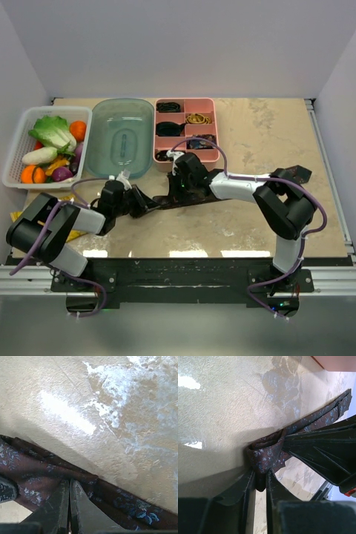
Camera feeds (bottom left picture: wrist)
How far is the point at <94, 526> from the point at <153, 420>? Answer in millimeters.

Roughly 80 mm.

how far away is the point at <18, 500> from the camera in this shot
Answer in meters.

Close to 0.156 m.

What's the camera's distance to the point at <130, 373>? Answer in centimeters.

It's roughly 13.7 cm from the lens.

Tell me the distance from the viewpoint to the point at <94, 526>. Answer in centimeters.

Depth: 7.8 cm.

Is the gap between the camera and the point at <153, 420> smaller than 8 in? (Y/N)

Y

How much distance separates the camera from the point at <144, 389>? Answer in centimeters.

Roughly 13.6 cm.

